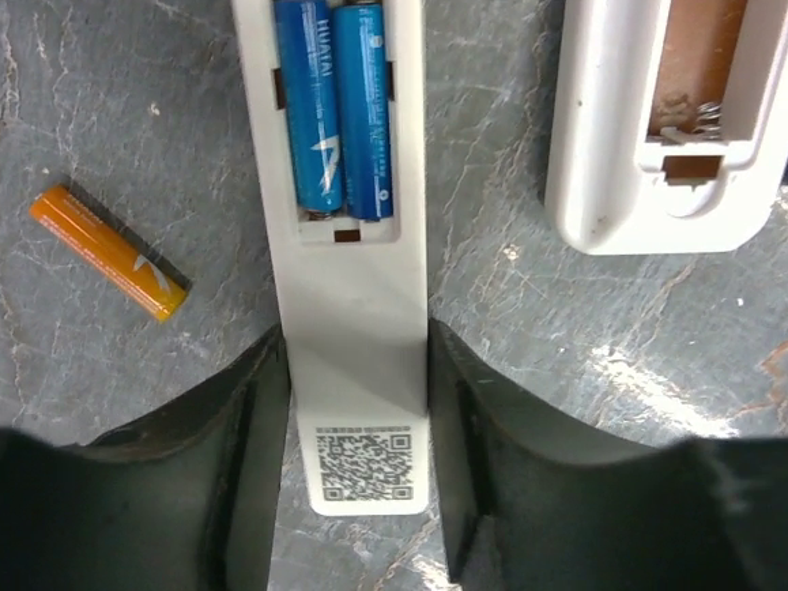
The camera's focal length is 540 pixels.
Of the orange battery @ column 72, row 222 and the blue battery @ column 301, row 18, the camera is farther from the orange battery.
